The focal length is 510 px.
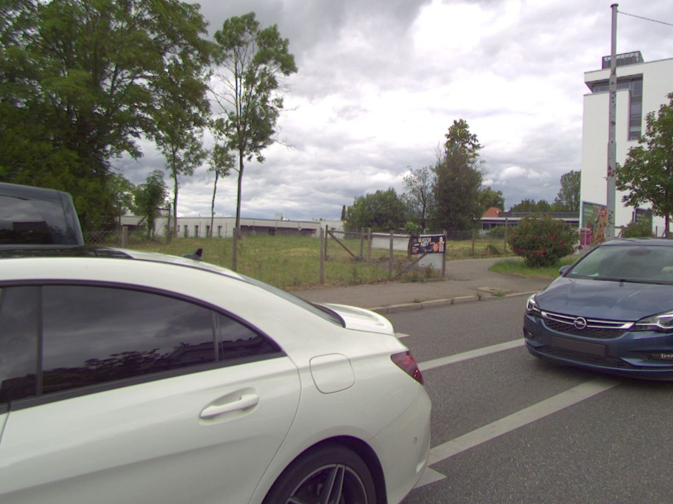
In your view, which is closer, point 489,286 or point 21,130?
point 489,286

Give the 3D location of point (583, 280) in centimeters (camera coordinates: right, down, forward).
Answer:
(279, 31, 577)

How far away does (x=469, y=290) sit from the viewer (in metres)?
12.3

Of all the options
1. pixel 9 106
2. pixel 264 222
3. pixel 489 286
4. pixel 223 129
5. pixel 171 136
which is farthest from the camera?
pixel 264 222

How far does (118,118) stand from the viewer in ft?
79.9

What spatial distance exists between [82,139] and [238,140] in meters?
9.69

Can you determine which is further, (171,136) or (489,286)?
(171,136)

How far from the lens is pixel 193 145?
37067 millimetres

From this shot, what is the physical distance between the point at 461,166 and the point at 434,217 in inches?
257

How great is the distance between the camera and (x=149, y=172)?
89.3 feet

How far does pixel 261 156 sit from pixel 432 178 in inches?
1225

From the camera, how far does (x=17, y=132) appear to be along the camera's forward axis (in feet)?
70.3

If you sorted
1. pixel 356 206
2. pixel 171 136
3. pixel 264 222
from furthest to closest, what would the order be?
pixel 264 222 → pixel 356 206 → pixel 171 136

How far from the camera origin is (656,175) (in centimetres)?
2602

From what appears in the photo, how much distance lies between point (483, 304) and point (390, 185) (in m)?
47.7

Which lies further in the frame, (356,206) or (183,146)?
(356,206)

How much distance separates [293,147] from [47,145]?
15.6 meters

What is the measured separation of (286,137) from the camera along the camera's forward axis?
112 feet

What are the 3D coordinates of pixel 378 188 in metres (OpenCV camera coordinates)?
(4.70, -6.86, 56.52)

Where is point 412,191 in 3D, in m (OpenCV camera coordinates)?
(9.22, -7.06, 61.70)

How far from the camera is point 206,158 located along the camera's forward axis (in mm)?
39147

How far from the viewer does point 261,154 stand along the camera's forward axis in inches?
1282

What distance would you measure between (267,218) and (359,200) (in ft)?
41.4
